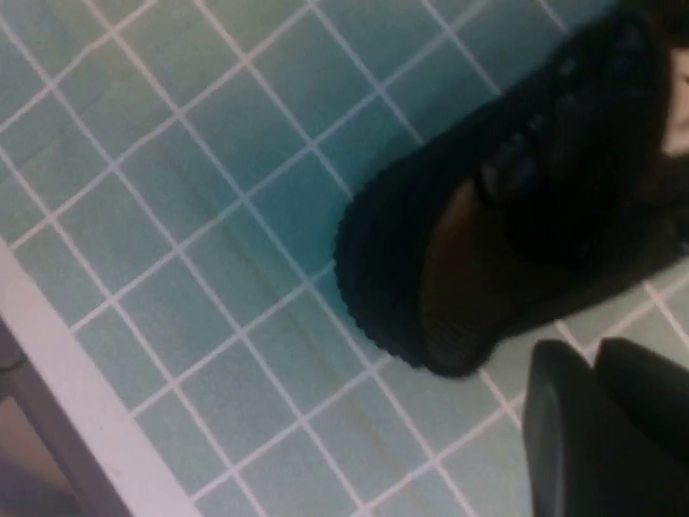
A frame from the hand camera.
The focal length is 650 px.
**Question:** what is distance of pixel (80, 163) to the camera
[A] 593mm
[B] 308mm
[C] 1140mm
**Answer:** [B]

**Question:** How far into the scene is pixel (388, 65), counting from the camera?
[A] 209mm
[B] 298mm
**Answer:** [B]

**Question:** Give an estimate of the distance between pixel (45, 100) and pixel (293, 18).
[A] 122mm
[B] 58mm
[C] 28mm
[D] 257mm
**Answer:** [A]

**Question:** camera to pixel (385, 336) distance pls
[A] 297mm
[B] 153mm
[C] 41mm
[D] 79mm
**Answer:** [A]

**Question:** What is the depth value of pixel (429, 32)?
[A] 667mm
[B] 445mm
[C] 297mm
**Answer:** [C]

**Question:** Camera-to-pixel (45, 100) range?
[A] 309mm
[B] 151mm
[C] 1291mm
[D] 631mm
**Answer:** [A]

**Question:** I'd like the distance from the camera to pixel (382, 463).
[A] 37mm
[B] 149mm
[C] 299mm
[D] 74mm
**Answer:** [C]

**Question:** What is the depth value of pixel (293, 18)?
[A] 301mm
[B] 149mm
[C] 611mm
**Answer:** [A]

